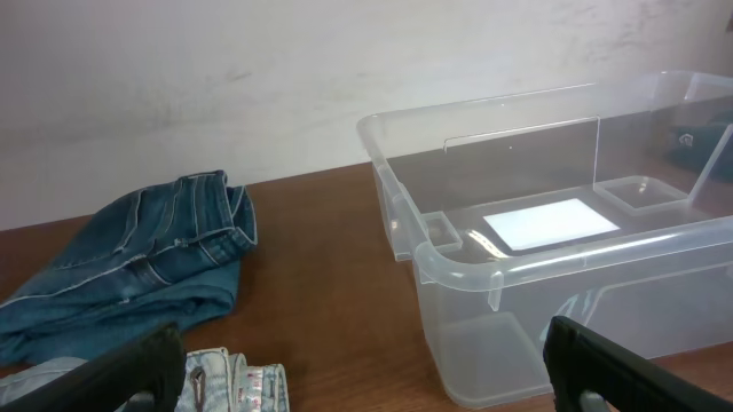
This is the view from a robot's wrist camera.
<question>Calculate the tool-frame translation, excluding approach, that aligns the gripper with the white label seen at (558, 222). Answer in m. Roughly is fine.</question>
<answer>right: 0.22 metres and down: 0.13 metres</answer>
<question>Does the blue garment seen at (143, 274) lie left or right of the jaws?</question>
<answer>left</answer>
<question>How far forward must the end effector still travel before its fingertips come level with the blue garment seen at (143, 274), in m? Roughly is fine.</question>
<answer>around 0.20 metres</answer>
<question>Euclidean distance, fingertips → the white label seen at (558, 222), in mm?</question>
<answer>around 391 millimetres</answer>
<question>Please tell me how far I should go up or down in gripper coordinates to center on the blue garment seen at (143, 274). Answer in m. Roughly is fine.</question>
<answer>down: 0.13 metres</answer>
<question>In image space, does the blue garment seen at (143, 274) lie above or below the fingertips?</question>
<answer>above</answer>
